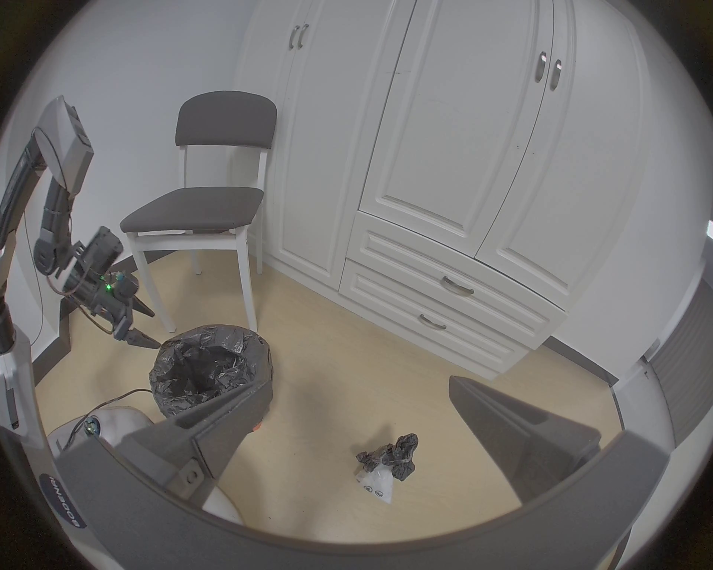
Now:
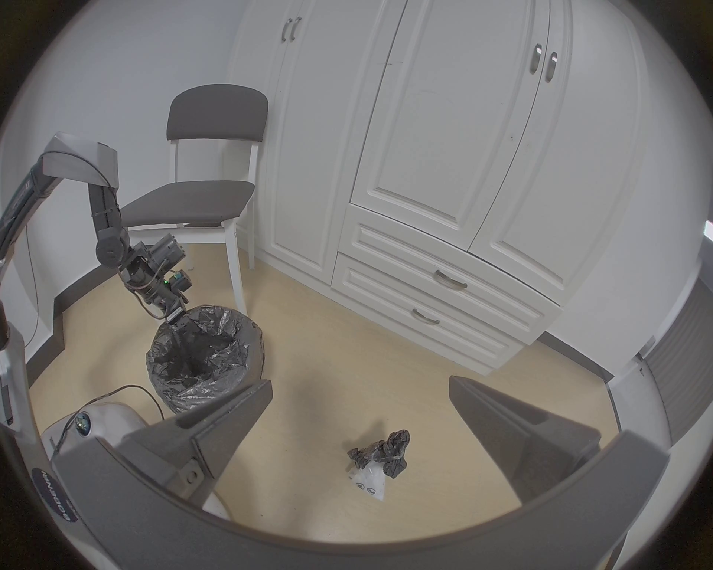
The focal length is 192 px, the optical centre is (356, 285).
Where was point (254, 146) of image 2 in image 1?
[263, 153]
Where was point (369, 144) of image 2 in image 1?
[377, 152]
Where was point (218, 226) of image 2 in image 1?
[228, 232]
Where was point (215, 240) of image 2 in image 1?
[226, 246]
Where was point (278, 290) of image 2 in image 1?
[286, 294]
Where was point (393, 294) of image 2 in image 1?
[400, 299]
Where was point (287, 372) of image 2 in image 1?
[295, 376]
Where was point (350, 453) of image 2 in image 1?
[358, 456]
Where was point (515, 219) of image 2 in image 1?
[521, 226]
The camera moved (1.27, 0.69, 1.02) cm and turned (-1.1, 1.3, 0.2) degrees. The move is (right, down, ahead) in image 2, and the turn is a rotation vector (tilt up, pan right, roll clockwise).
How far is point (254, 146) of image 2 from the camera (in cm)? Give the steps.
In image 1: (263, 153)
Lens distortion: too large to triangulate
Depth by eye ≈ 57.2 cm
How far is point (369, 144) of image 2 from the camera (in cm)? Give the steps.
In image 1: (377, 152)
Lens distortion: too large to triangulate
Depth by eye ≈ 48.5 cm
